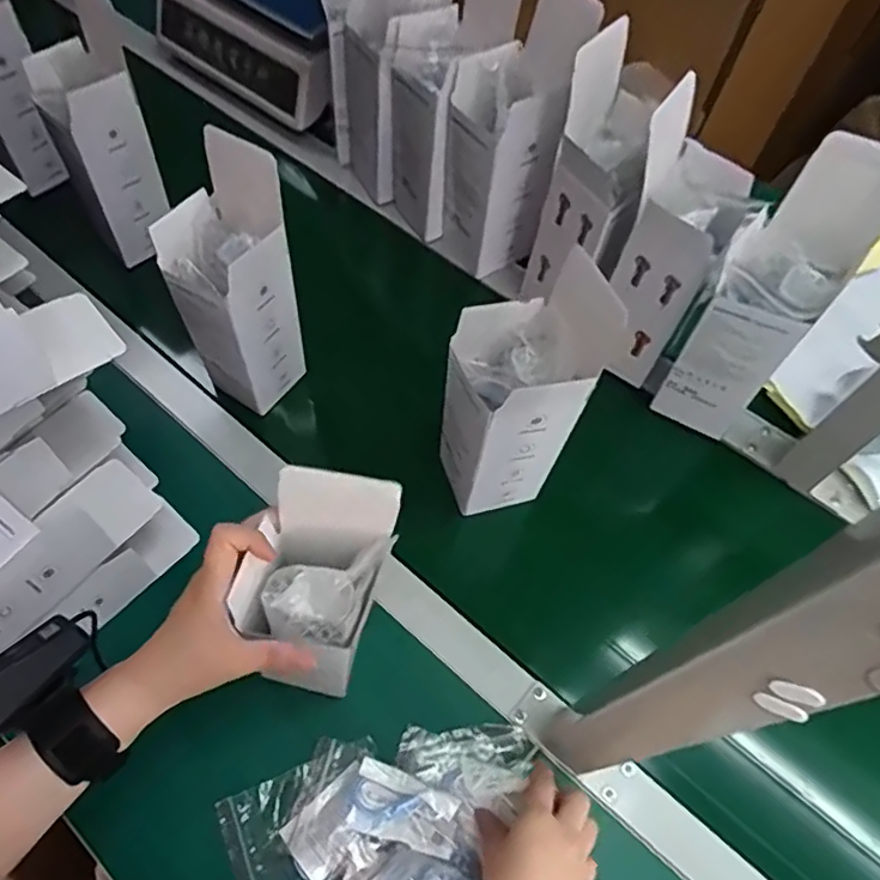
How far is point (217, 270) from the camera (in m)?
0.543
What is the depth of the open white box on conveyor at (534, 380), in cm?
52.3
